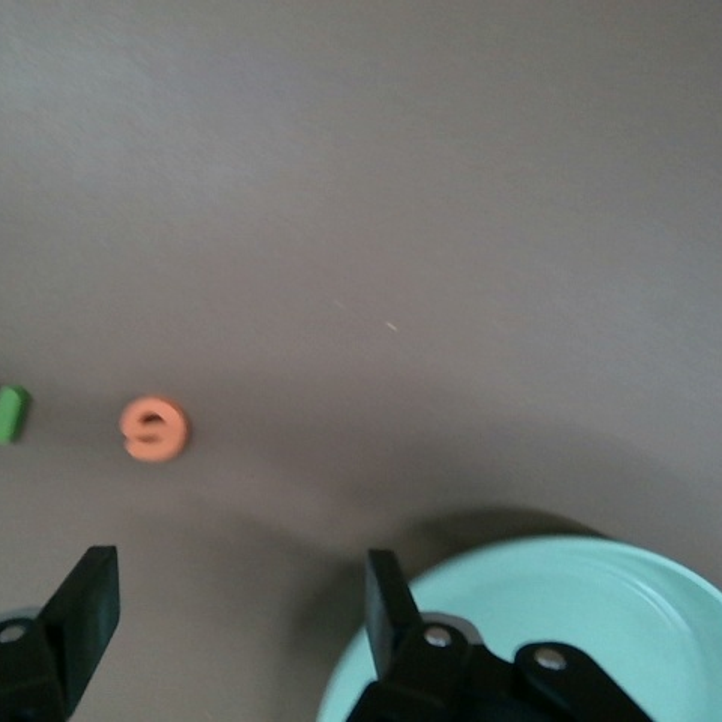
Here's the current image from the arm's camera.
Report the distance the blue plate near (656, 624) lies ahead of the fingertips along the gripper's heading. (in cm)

Around 7.9 cm forward.

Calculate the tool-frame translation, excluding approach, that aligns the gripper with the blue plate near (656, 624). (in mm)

It's 174 mm right and 64 mm down in the gripper's frame.

